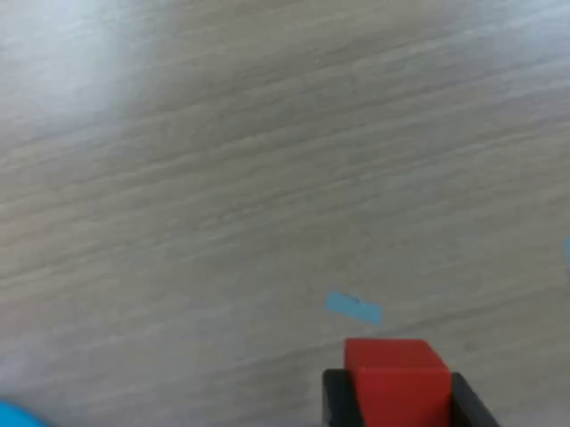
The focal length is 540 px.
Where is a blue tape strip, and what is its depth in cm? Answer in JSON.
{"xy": [354, 307], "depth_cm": 21.8}
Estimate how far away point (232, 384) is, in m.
0.22
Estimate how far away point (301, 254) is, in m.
0.21
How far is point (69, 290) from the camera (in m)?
0.21
